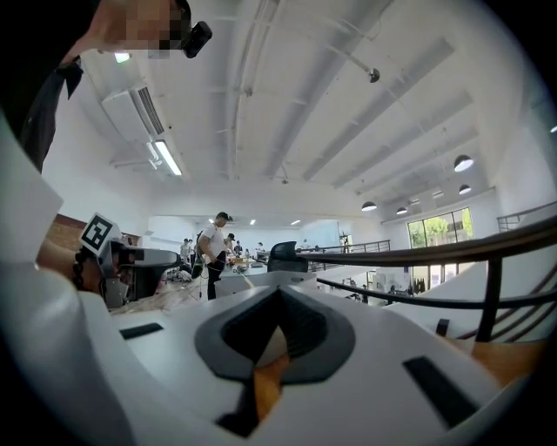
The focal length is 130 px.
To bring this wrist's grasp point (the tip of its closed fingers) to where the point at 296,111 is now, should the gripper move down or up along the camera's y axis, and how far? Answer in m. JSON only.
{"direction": "up", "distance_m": 2.218}

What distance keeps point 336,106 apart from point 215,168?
3460 mm

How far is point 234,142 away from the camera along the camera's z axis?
2.55 m

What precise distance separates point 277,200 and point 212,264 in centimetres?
308.9

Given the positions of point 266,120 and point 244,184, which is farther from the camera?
point 244,184

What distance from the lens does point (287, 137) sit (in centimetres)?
282.8

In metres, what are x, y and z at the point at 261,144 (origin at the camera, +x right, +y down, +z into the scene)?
(-0.408, -1.868, 2.945)

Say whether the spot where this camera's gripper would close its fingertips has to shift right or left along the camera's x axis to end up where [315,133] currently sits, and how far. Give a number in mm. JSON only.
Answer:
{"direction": "right", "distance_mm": 923}

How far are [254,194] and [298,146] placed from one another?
202.0 centimetres

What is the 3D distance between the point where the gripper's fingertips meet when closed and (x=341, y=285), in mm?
950

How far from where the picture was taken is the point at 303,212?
4.72m

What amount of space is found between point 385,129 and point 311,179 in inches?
109.45

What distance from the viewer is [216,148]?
2776 mm

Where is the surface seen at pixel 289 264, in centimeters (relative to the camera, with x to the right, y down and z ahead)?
(9.8, 38.5, 110.8)

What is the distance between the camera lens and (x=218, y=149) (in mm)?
2825

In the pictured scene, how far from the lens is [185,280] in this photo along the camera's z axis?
145.16 inches

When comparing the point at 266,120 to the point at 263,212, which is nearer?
the point at 266,120

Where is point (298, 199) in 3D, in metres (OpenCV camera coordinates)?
(0.766, -0.783, 4.759)

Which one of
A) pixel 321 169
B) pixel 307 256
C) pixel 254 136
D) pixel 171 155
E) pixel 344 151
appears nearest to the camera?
pixel 307 256

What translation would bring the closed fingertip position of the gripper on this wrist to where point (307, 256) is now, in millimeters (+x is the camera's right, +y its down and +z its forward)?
(255, 252, 960)

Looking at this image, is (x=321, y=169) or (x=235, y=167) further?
(x=321, y=169)

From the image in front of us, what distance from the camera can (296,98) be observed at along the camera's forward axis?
187.4 centimetres

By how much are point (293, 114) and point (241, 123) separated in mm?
1076

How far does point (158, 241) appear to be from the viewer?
3614 millimetres

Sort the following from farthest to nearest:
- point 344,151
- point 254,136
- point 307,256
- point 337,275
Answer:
point 337,275 > point 344,151 > point 254,136 > point 307,256

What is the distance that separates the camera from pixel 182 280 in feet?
11.95

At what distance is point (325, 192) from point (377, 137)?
2794 millimetres
